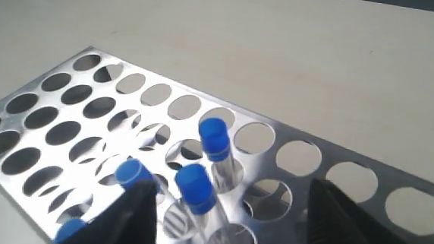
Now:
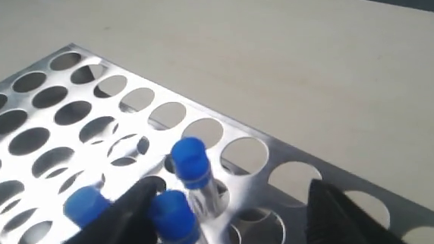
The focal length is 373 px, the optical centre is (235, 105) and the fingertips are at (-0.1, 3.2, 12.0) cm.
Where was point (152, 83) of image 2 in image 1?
[168, 80]
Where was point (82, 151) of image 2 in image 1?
[111, 140]
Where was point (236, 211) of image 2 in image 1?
[250, 182]
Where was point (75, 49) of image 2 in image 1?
[94, 51]
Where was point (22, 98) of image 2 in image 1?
[51, 96]
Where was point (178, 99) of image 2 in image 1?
[193, 92]
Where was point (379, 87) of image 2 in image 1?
[371, 80]
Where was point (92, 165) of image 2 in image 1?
[122, 150]
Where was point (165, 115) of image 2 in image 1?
[181, 106]
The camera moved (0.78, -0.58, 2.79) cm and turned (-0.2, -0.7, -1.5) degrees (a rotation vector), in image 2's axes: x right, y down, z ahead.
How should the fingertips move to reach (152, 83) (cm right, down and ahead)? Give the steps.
In image 1: (168, 80)
Lens distortion: small
With the camera's turn undone = (168, 80) rotated by (0.2, 0.7, 1.5) degrees = (173, 77)
Parallax in x = 173 - 152 = 21 px
Pixels from centre = 173 - 235 = -62 px
Depth = (focal length * move right - pixels from centre * move ahead) / parallax = (373 * 0.78 - (-62) * 2.79) / 21 = (290.94 - (-172.98)) / 21 = 463.92 / 21 = 22.1 cm
Right of the camera = (x - centre x) * depth / focal length = (152 - 235) * 22.1 / 373 = -4.9 cm
Down from the camera = (y - centre y) * depth / focal length = (83 - 105) * 22.1 / 373 = -1.3 cm
Offset = (right, down, depth) - fingertips = (-4.9, -1.3, 22.1) - (-0.1, 3.2, 12.0) = (-4.8, -4.5, 10.1) cm
Would the fingertips close on that exact spot? no
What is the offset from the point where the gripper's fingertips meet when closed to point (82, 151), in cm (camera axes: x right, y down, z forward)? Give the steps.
In image 1: (111, 140)
Lens distortion: small
With the camera's turn undone = (111, 140) rotated by (0.2, 0.7, 1.5) degrees = (115, 135)
Parallax in x = 115 - 82 = 33 px
Pixels from centre = 115 - 235 = -120 px
Depth = (focal length * move right - pixels from centre * move ahead) / parallax = (373 * 0.78 - (-120) * 2.79) / 33 = (290.94 - (-334.8)) / 33 = 625.74 / 33 = 19.0 cm
Right of the camera = (x - centre x) * depth / focal length = (82 - 235) * 19.0 / 373 = -7.8 cm
Down from the camera = (y - centre y) * depth / focal length = (151 - 105) * 19.0 / 373 = 2.3 cm
Offset = (right, down, depth) - fingertips = (-7.8, 2.3, 19.0) - (-0.1, 3.2, 12.0) = (-7.7, -0.9, 7.0) cm
Would the fingertips close on that exact spot? no
